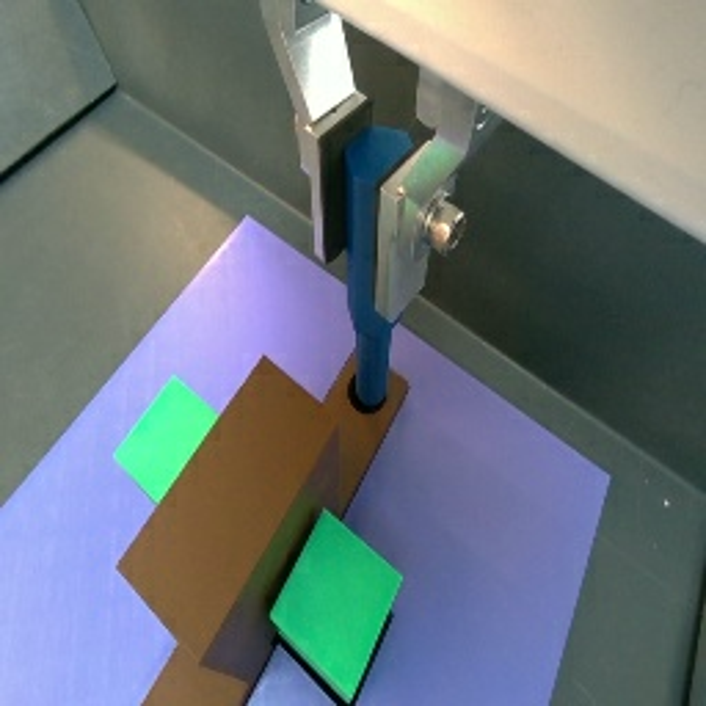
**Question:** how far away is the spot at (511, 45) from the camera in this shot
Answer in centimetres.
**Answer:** 6.7 cm

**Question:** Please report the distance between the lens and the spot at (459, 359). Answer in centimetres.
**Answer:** 29.4 cm

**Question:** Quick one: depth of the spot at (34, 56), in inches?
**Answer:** 14.6 in

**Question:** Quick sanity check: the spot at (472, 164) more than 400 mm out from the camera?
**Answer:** no

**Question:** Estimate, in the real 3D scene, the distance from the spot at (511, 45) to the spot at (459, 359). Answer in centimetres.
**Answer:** 23.6 cm

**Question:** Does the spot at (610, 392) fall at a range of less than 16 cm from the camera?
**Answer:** no

